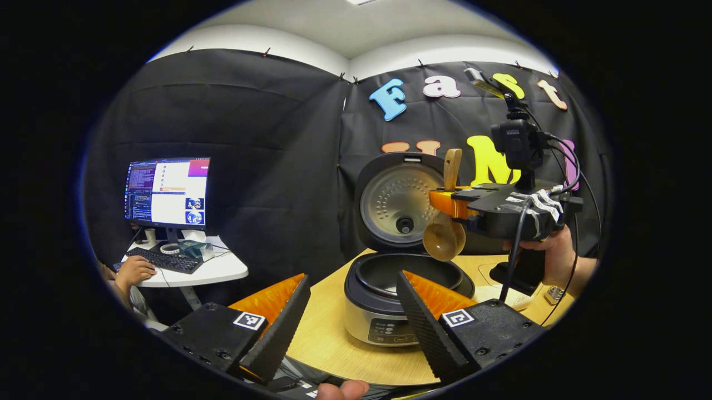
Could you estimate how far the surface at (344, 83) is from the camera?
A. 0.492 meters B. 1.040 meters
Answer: B
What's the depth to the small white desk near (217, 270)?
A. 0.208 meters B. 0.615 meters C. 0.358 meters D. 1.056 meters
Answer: C
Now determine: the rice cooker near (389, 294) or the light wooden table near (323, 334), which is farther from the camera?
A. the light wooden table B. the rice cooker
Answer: A
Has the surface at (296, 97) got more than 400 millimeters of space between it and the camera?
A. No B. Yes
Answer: B
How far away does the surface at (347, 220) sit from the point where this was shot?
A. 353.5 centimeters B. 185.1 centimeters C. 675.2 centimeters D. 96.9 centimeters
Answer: D
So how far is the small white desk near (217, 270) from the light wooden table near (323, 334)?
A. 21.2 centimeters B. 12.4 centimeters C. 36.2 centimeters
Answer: C
